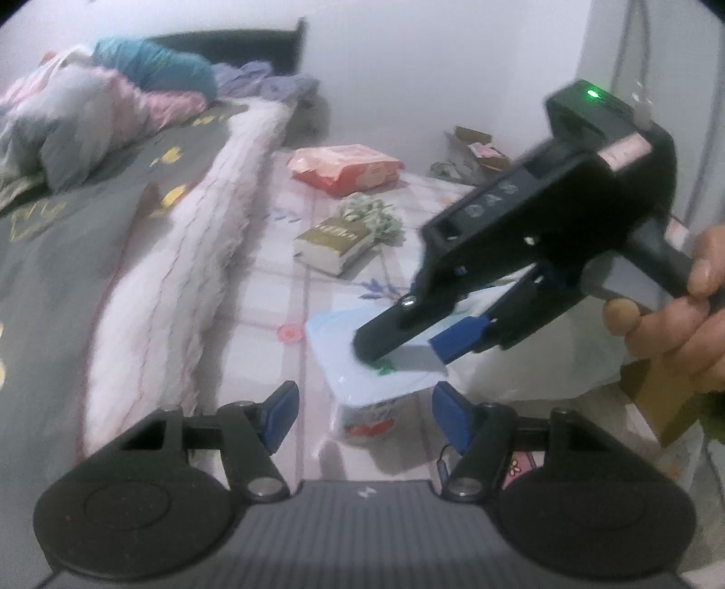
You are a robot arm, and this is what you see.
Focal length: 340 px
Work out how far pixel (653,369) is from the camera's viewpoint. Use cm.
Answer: 23.5 cm
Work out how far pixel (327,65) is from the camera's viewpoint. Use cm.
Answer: 150.6 cm
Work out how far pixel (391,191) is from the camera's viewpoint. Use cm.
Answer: 55.5 cm
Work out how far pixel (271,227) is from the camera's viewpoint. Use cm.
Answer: 37.0 cm
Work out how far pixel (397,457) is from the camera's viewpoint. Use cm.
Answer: 19.0 cm
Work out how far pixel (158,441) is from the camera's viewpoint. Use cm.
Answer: 7.5 cm
